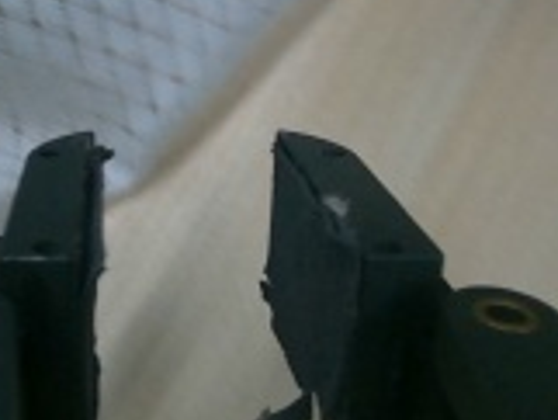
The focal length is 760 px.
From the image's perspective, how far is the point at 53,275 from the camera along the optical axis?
0.073 metres

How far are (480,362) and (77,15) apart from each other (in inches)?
4.06

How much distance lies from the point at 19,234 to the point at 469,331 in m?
0.044

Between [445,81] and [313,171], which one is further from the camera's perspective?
[445,81]

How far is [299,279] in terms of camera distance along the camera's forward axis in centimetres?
9.2

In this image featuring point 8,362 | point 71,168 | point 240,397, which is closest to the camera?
point 8,362

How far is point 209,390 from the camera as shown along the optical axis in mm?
128

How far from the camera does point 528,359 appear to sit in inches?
2.70

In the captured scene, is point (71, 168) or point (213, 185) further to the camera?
point (213, 185)

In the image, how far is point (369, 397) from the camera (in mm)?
80

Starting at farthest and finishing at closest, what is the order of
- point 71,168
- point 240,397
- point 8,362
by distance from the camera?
point 240,397 → point 71,168 → point 8,362

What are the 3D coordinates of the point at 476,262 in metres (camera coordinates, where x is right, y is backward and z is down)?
(0.034, -0.146, 0.009)

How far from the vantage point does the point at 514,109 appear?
16.0 cm

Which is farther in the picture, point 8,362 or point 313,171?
point 313,171

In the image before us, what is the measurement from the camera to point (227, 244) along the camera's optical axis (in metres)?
0.140

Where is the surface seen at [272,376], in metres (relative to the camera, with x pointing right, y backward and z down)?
(-0.002, -0.131, 0.028)

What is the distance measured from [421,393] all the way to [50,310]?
0.037m

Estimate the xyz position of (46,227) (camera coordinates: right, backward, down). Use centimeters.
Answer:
(-2.4, -7.7, 0.2)

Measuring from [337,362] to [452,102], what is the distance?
0.091m

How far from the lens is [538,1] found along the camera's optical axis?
17.1 cm

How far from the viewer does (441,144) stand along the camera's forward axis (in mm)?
155

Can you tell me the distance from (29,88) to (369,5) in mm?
75

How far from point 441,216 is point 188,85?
0.053 metres
